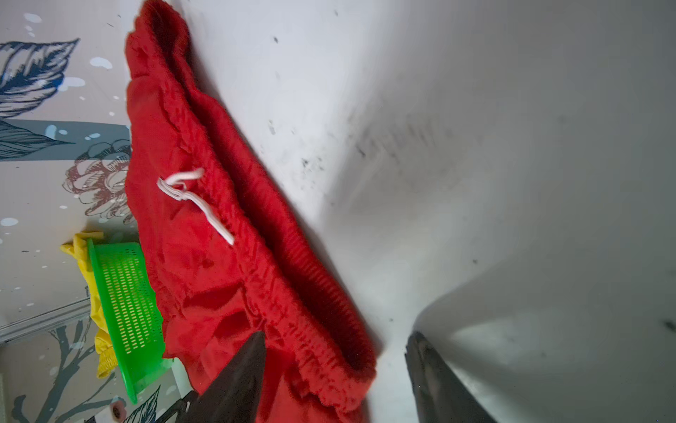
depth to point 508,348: 7.6cm
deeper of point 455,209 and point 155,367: point 155,367
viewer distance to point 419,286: 9.3cm
